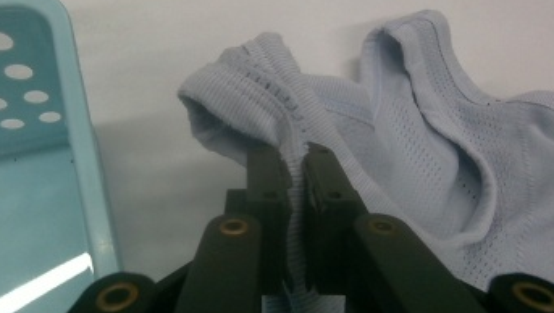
[request] So how far is the point at [139, 160] from the point at [528, 215] in inches? A rough figure will do.
[reply] 8
[request] Camera-to-point at [162, 250] range in inches? A rough figure will do.
[reply] 6
[request] Find the distance between the point at [528, 215] and the camera. Measure in inches. A rough figure will do.
[reply] 7
[request] Is the point at [331, 63] more distant from the camera than 3.7 in?
[reply] yes
